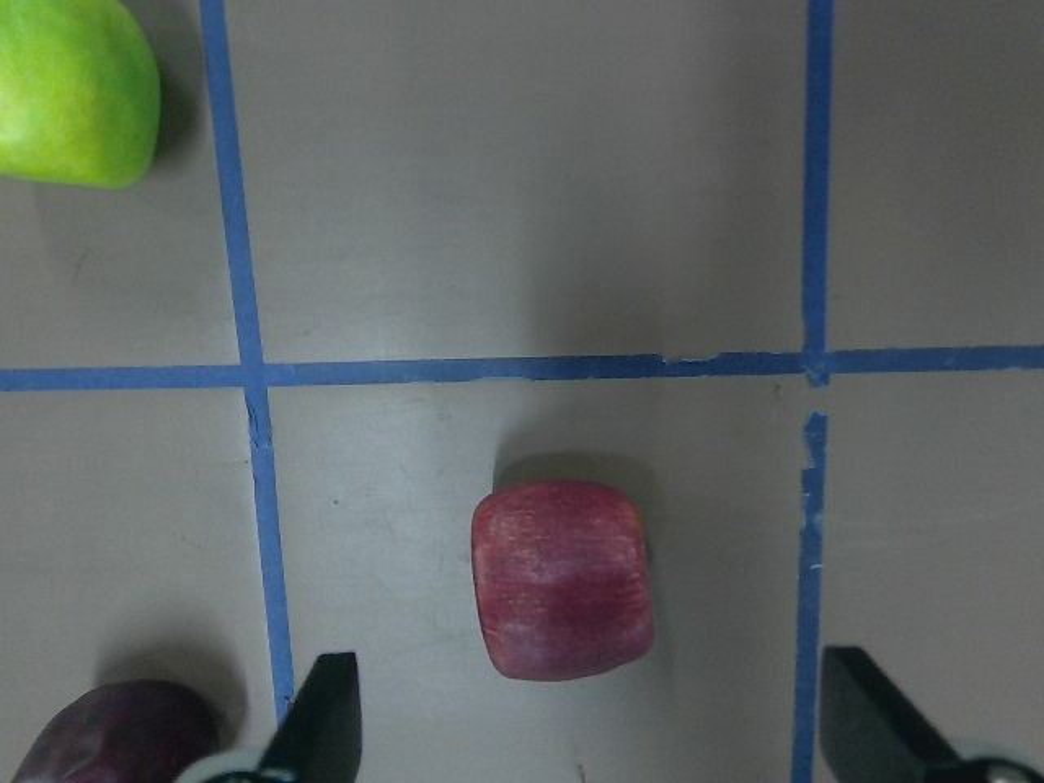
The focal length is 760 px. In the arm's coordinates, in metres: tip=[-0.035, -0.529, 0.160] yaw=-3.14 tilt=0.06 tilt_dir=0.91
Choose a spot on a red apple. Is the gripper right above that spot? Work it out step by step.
Red apple: at (560, 570)
Spot straight below the gripper: (572, 491)
Gap right in the picture ≈ -0.006 m
Gap up in the picture ≈ -0.023 m
Picture right, in the arm's axes = (cos(yaw), sin(yaw)) = (cos(-3.14), sin(-3.14)) = (-1.000, -0.002)
Picture up, in the arm's axes = (-sin(yaw), cos(yaw)) = (0.002, -1.000)
Move = gap right · picture right + gap up · picture up = -0.006 · (-1.000, -0.002) + (-0.023) · (0.002, -1.000) = (0.006, 0.023) m
Goal = tip + move = (-0.035, -0.529) + (0.006, 0.023) = (-0.029, -0.506) m
Distance to move = √(0.006² + 0.023²) = 0.024 m
Lined up (within 0.02 m)? 0.024 ≥ 0.02, so no
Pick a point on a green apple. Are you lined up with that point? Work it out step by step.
Green apple: at (77, 61)
Spot straight below the gripper: (572, 491)
Gap right in the picture ≈ -0.165 m
Gap up in the picture ≈ 0.155 m
Picture right, in the arm's axes = (cos(yaw), sin(yaw)) = (cos(-3.14), sin(-3.14)) = (-1.000, -0.002)
Picture up, in the arm's axes = (-sin(yaw), cos(yaw)) = (0.002, -1.000)
Move = gap right · picture right + gap up · picture up = -0.165 · (-1.000, -0.002) + 0.155 · (0.002, -1.000) = (0.165, -0.155) m
Goal = tip + move = (-0.035, -0.529) + (0.165, -0.155) = (0.130, -0.684) m
Distance to move = √(0.165² + (-0.155)²) = 0.226 m
Lined up (within 0.02 m)? 0.226 ≥ 0.02, so no
